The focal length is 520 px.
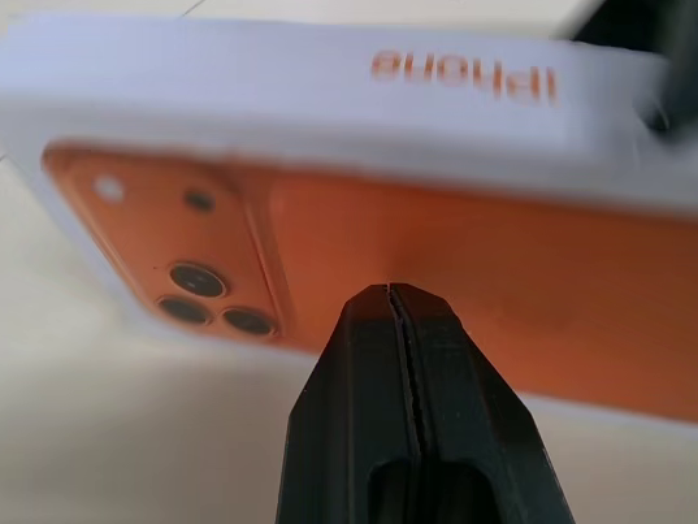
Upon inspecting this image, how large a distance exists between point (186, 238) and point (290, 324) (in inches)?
1.23

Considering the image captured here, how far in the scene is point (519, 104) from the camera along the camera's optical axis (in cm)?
7.7

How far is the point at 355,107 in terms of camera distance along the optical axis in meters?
0.080

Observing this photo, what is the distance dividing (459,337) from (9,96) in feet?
0.286

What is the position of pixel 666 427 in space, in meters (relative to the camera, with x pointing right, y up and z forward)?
(0.069, -0.036, 0.113)

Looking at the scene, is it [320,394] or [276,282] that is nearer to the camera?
[320,394]

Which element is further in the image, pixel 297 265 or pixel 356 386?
pixel 297 265

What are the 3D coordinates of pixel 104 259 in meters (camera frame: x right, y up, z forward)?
(-0.057, 0.001, 0.118)

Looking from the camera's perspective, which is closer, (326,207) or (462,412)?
(462,412)

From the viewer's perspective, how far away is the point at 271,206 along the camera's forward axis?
0.301 feet

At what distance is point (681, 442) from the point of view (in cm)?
11.4

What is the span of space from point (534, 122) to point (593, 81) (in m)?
0.015

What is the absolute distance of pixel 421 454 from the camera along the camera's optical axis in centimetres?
5.8

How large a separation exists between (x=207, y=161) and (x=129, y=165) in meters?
0.016

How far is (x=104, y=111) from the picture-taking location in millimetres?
85

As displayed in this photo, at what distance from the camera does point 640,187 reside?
0.072 metres

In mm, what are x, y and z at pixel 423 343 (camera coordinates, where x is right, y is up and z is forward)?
(10, -11, 69)

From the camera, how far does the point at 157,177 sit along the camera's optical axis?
9.2 cm

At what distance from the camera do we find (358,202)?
86mm

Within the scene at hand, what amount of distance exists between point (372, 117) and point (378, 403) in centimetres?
4.2

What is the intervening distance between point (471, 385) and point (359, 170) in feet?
0.122
